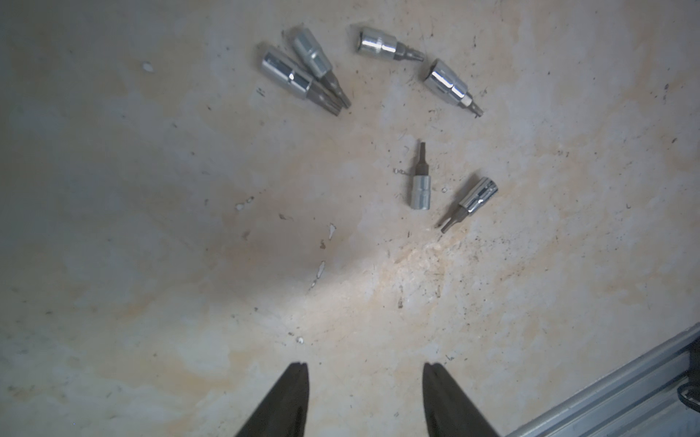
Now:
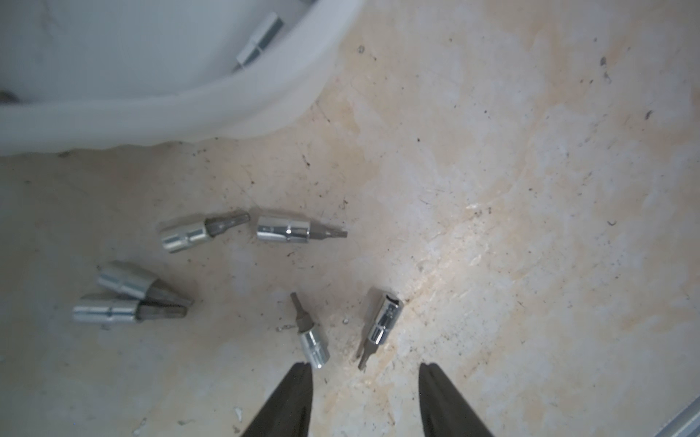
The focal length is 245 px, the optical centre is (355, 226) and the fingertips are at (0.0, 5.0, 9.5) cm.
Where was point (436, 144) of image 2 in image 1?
[557, 83]
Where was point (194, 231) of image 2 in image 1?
[389, 42]
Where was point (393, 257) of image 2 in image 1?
[497, 155]
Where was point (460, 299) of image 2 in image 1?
[523, 214]
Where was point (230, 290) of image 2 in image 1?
[375, 115]
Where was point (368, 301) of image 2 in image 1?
[465, 182]
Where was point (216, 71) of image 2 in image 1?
out of view
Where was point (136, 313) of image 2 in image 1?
[309, 88]
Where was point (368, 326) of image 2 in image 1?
[459, 200]
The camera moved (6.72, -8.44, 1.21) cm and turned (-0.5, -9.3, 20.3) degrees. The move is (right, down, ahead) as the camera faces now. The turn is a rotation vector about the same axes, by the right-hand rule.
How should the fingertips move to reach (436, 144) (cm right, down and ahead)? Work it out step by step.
In image 1: (557, 83)
Lens distortion: small
Without the rotation = (557, 83) rotated by (0.5, 9.3, -20.3) degrees = (558, -19)
Disparity in y = -19 - 144 = -163 px
Pixels from centre = -19 - 226 = -245 px
Depth = (focal length * move down - pixels from centre * move ahead) / disparity = (245 * (-8.44) - (-245) * 1.21) / (-163) = (-2067.8 - (-296.45)) / (-163) = -1771.35 / (-163) = 10.9 cm
Right of the camera ~ 3.6 cm
Down from the camera ~ -3.4 cm
From the fingertips = (right, down, depth) - fingertips = (3.6, -3.4, 10.9) - (0.0, 5.0, 9.5) = (3.6, -8.4, 1.4) cm
Is that point where the fingertips would close? no
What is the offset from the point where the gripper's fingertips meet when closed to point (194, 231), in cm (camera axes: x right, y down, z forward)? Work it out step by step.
In image 1: (389, 42)
Lens distortion: small
Without the rotation = (389, 42) rotated by (0.5, 9.3, -20.3) degrees = (361, 29)
Disparity in y = 29 - 231 = -202 px
Pixels from centre = 29 - 226 = -197 px
Depth = (focal length * move down - pixels from centre * move ahead) / disparity = (245 * (-8.44) - (-197) * 1.21) / (-202) = (-2067.8 - (-238.37)) / (-202) = -1829.43 / (-202) = 9.1 cm
Right of the camera = (x - centre x) * depth / focal length = (194 - 355) * 9.1 / 245 = -6.0 cm
Down from the camera = (y - centre y) * depth / focal length = (231 - 226) * 9.1 / 245 = 0.2 cm
From the fingertips = (right, down, depth) - fingertips = (-6.0, 0.2, 9.1) - (0.0, 5.0, 9.5) = (-6.0, -4.8, -0.4) cm
Is that point where the fingertips would close? no
